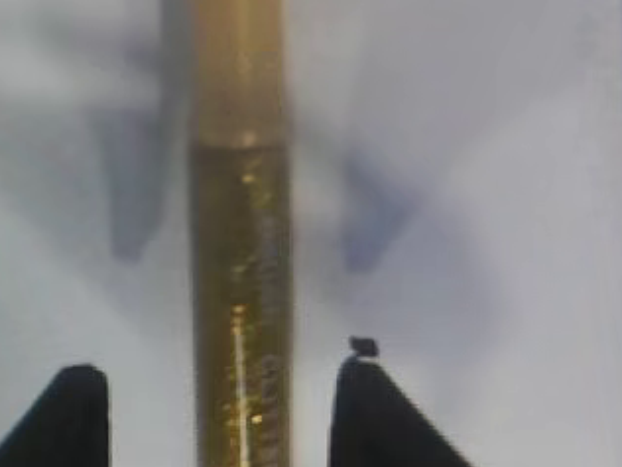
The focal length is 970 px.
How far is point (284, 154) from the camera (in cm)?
13.4
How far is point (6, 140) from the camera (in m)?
0.141
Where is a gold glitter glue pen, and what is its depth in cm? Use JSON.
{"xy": [241, 168], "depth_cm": 13.1}
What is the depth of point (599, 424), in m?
0.147
